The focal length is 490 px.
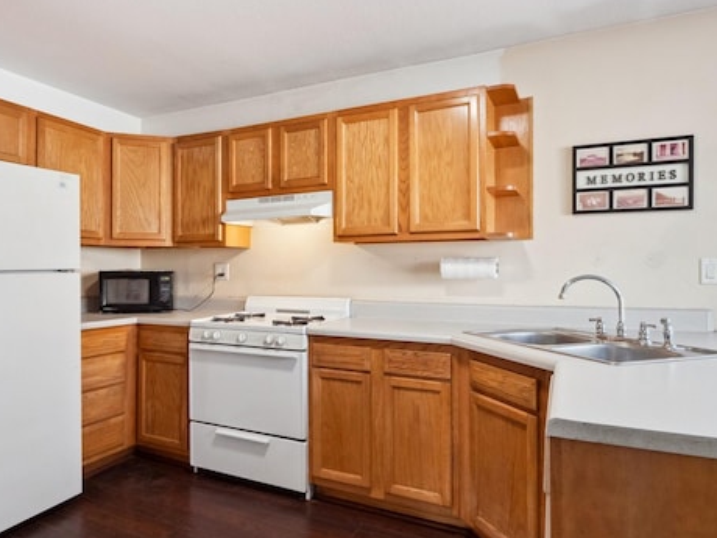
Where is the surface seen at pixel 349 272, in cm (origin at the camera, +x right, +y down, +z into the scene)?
(-6, 2, 308)

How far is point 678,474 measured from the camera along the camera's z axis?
91 cm

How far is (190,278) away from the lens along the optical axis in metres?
3.54

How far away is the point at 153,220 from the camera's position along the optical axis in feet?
10.5

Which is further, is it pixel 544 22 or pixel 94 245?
pixel 94 245

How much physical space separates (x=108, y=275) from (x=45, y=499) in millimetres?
1441

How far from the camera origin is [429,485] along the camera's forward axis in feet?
7.42

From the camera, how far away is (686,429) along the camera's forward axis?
93 centimetres

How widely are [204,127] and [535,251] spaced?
2388 millimetres

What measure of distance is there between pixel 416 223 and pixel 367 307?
0.64 metres

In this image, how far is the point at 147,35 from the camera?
238cm

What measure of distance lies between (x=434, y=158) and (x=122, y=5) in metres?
1.63

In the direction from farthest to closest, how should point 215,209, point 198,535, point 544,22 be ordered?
point 215,209 > point 544,22 > point 198,535

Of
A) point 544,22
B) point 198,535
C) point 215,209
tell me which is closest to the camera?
point 198,535

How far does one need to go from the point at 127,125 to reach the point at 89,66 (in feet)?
3.00

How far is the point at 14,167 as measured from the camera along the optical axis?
2027 millimetres

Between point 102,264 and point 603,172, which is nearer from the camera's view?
point 603,172

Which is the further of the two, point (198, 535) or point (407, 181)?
point (407, 181)

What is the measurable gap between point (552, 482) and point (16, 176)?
91.0 inches

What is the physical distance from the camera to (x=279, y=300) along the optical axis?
3154mm

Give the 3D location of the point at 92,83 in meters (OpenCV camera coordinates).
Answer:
(-1.69, -1.18, 2.96)

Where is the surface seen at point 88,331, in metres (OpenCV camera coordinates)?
(-1.52, 0.35, 2.57)

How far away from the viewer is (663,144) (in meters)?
2.48
